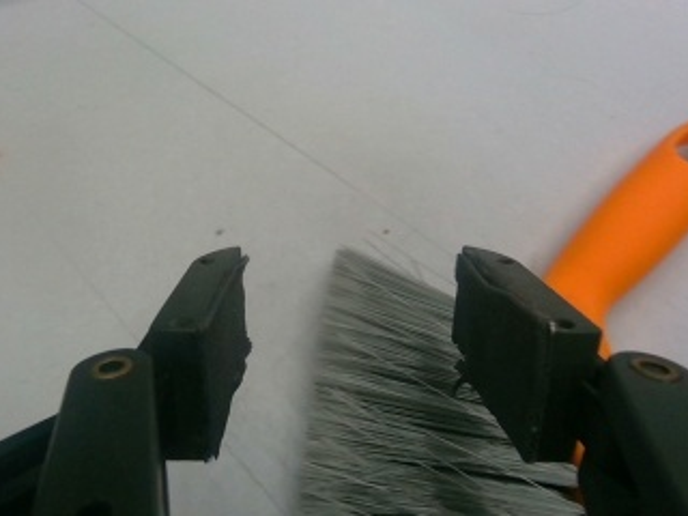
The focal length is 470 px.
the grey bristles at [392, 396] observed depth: 137 millimetres
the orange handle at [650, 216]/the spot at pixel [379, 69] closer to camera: the orange handle at [650, 216]
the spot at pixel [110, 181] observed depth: 180 millimetres
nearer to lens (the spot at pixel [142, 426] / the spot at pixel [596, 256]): the spot at pixel [142, 426]
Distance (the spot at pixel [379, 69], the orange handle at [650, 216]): 123 millimetres
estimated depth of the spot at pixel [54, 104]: 205 millimetres
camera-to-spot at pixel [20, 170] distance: 184 millimetres
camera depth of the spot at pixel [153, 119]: 199 millimetres
